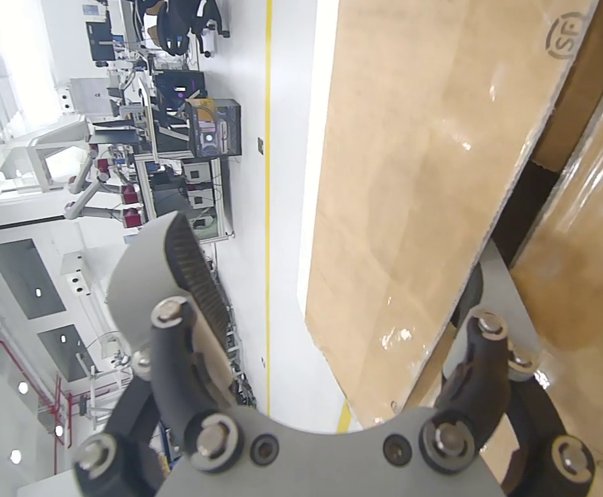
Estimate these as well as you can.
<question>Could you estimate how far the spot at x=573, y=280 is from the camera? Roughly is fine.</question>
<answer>8 cm</answer>
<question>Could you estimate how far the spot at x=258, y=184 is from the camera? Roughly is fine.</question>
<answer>261 cm</answer>
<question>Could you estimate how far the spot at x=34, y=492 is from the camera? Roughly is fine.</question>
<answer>520 cm</answer>
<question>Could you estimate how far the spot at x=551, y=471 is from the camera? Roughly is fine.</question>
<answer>6 cm</answer>
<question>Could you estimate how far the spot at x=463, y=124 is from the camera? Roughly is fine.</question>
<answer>10 cm</answer>
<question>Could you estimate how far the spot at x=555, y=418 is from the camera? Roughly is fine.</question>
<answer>7 cm</answer>
